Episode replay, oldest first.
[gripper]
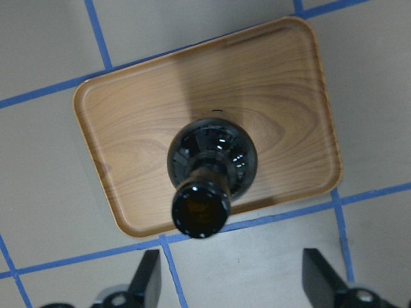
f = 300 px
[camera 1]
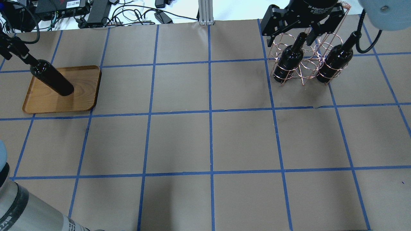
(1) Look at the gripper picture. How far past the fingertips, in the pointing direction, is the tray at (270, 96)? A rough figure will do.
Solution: approx. 22 centimetres
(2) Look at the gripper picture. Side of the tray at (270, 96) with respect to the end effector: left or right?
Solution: right
